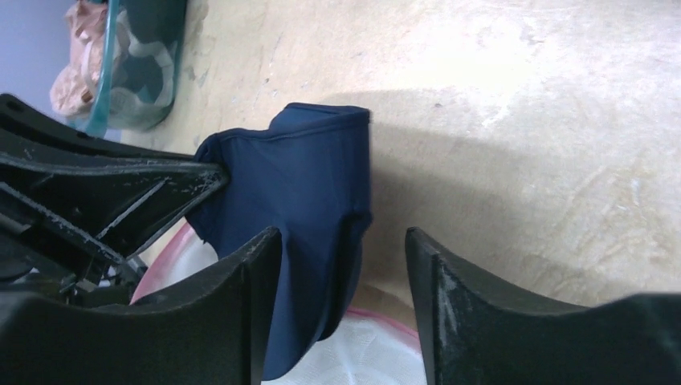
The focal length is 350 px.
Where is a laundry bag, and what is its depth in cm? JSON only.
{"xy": [112, 91], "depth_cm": 37.4}
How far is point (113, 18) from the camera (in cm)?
36.3
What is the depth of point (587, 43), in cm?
13.4
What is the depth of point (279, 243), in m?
0.143
